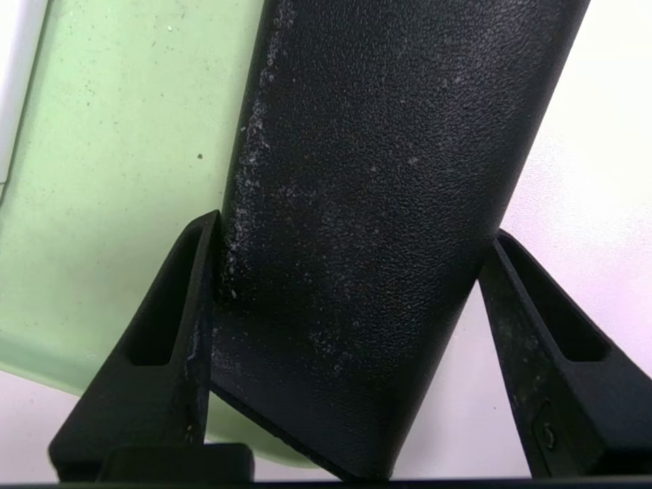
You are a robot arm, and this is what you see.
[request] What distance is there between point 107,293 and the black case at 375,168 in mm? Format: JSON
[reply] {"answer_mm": 104}
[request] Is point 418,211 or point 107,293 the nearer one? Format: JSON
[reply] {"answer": "point 418,211"}
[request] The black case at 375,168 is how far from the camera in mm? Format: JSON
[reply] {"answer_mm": 102}
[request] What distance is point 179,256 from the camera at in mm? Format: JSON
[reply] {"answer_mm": 107}
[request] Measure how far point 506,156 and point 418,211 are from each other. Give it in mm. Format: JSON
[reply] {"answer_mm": 23}
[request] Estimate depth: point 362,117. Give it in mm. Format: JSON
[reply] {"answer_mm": 100}
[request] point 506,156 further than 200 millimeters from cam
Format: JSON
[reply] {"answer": false}
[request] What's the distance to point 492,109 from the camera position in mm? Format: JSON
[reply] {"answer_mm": 96}
